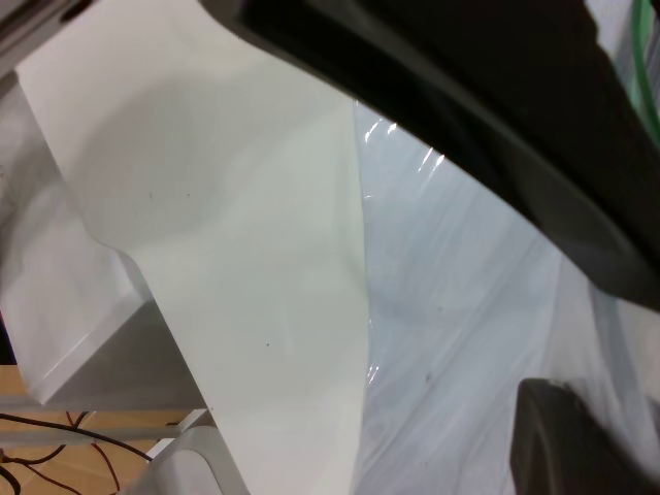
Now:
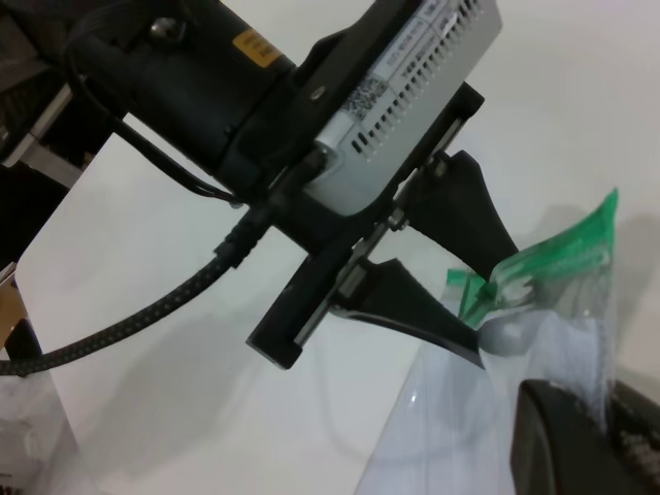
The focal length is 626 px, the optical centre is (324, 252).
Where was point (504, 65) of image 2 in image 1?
out of view
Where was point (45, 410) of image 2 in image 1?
[15, 151]
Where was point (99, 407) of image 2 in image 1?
[94, 148]
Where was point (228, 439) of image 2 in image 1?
[265, 201]
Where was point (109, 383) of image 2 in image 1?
[105, 119]
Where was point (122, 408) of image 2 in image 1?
[123, 152]
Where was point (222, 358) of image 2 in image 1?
[257, 101]
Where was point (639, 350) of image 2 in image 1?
out of view
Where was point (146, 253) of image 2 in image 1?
out of view
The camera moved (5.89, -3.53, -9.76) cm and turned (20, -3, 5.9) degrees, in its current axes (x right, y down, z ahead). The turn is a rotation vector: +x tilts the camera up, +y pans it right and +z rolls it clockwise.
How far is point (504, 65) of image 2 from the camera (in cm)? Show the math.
In image 1: out of view, so can't triangulate
Estimated depth ≈ 45.1 cm
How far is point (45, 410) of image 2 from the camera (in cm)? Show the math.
In image 1: (15, 151)
Lens distortion: small
With the camera's turn undone = (15, 151) rotated by (-20, 3, -5.9) degrees = (54, 402)
Disparity in x = 54 − 45 = 9 px, too small to triangulate
Estimated depth ≈ 114.4 cm
